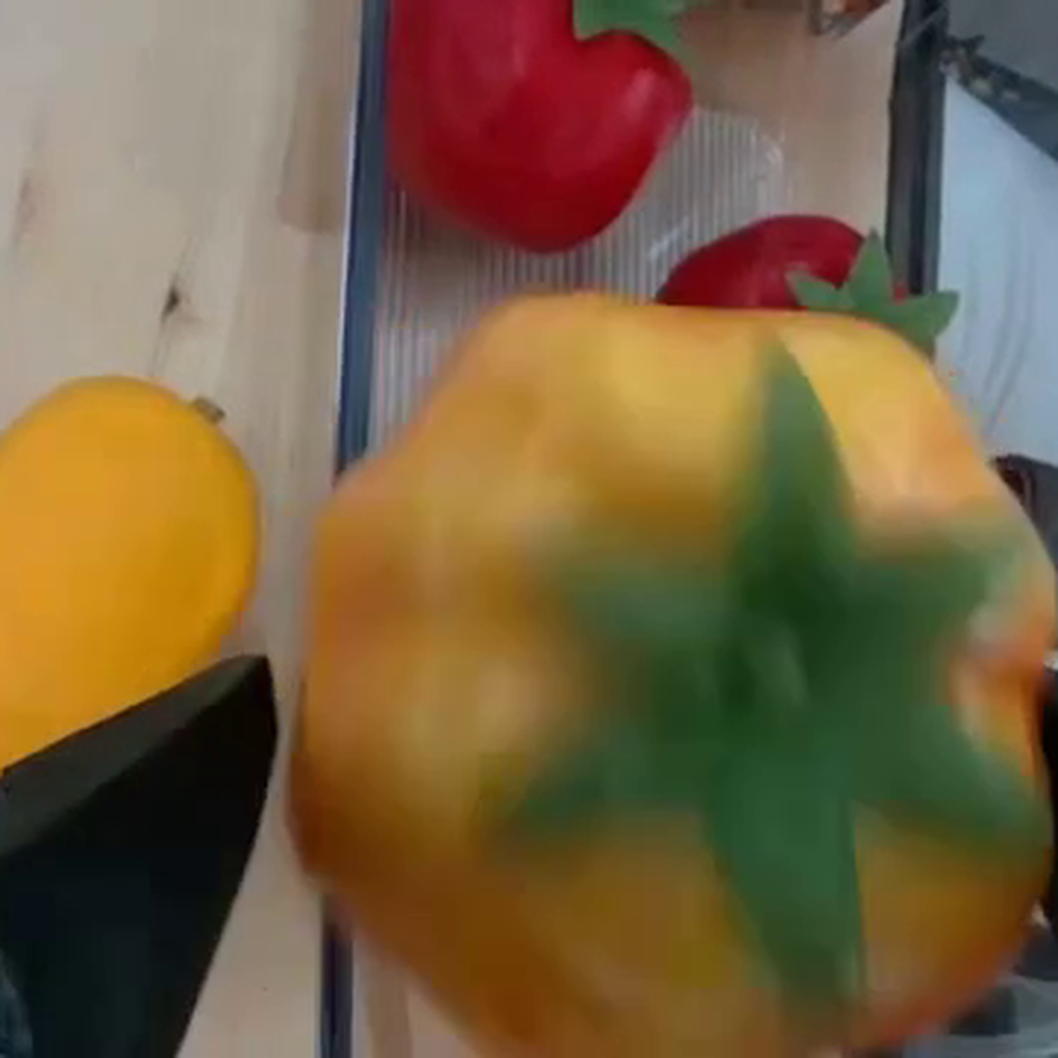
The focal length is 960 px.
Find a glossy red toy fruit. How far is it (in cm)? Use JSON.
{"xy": [542, 101], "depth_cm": 17.9}
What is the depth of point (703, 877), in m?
0.081
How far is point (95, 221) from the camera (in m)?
0.205
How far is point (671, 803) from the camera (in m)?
0.081
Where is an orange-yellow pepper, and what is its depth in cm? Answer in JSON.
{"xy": [674, 806], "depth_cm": 8.1}
